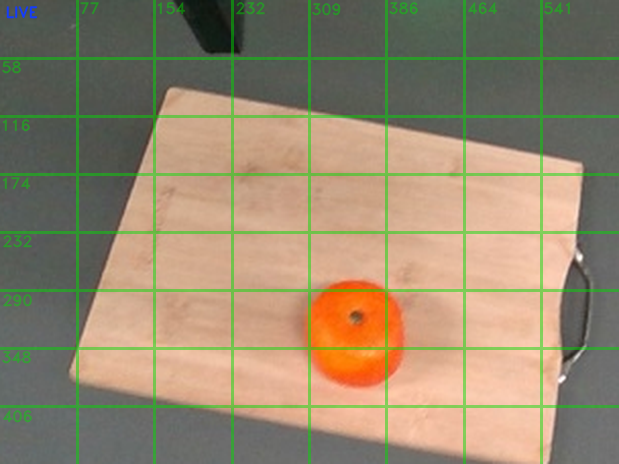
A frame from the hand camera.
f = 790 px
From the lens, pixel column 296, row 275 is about 574mm away.
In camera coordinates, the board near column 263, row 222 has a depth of 594mm.
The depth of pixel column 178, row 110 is 639mm.
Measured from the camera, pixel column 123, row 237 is 597mm away.
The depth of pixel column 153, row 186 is 612mm.
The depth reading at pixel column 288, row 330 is 557mm.
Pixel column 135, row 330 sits 565mm from the camera.
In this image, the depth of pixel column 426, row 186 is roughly 598mm.
